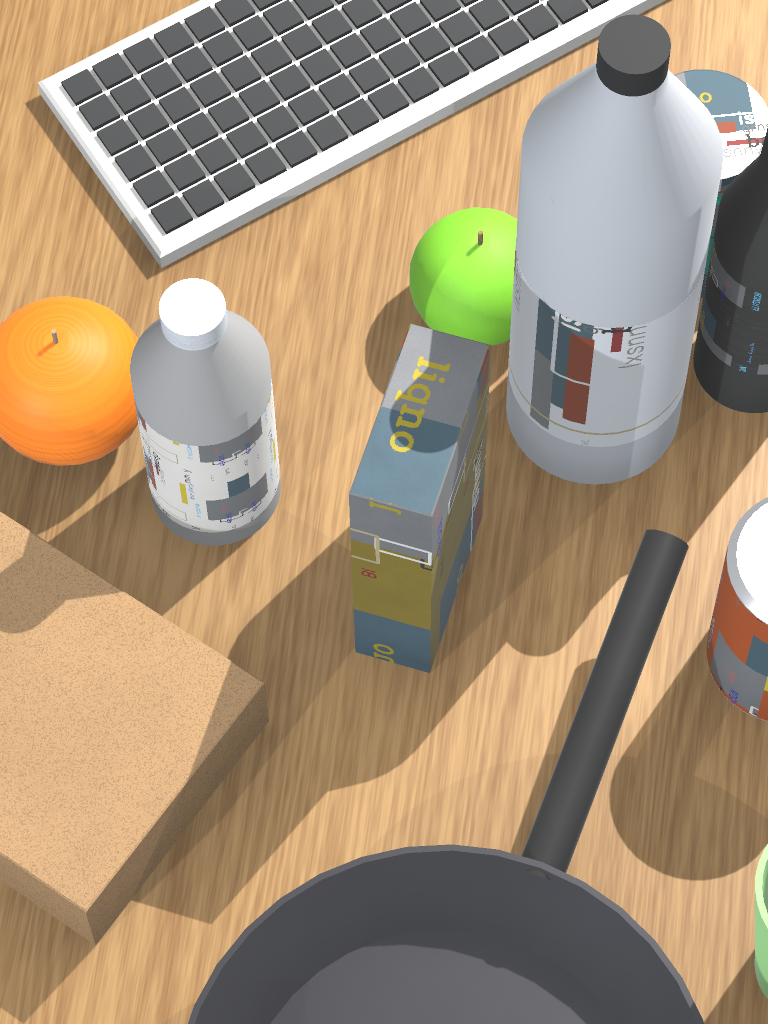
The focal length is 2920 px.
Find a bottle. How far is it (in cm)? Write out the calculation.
Location: (610, 259)
Endpoints: (516, 243), (706, 255)
Size in pixels = sqrt((706 - 516)**2 + (255 - 243)**2) = 190 px
Real size ~ 8.6 cm
Distance = focal length * real size / size in pixels = 2920 * 8.6 / 190 = 132.2 cm
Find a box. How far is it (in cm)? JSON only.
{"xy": [419, 496], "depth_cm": 127.0}
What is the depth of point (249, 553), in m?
1.45
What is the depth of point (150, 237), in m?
1.51
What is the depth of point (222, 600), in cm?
143.7
